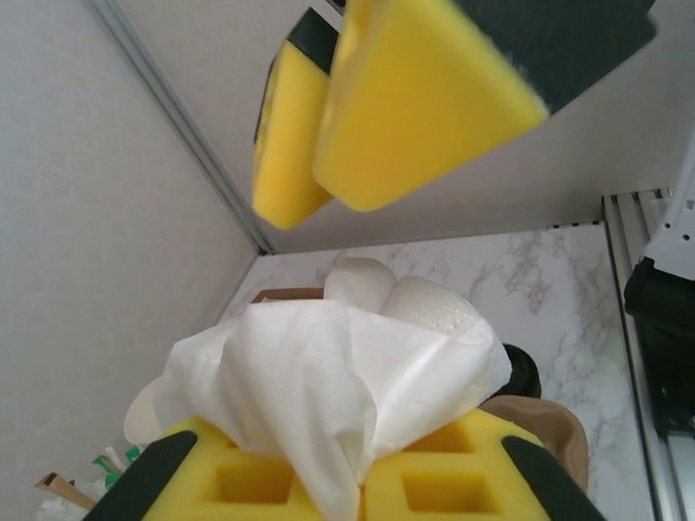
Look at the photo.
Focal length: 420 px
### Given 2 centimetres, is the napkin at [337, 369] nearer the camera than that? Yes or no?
No.

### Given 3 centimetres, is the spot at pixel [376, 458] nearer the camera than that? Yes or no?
No.

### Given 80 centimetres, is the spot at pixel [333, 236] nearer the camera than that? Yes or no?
No.

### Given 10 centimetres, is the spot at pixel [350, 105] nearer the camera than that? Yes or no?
Yes.

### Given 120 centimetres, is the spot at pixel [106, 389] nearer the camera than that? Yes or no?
Yes.

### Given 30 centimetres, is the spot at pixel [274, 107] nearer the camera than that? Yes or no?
Yes.

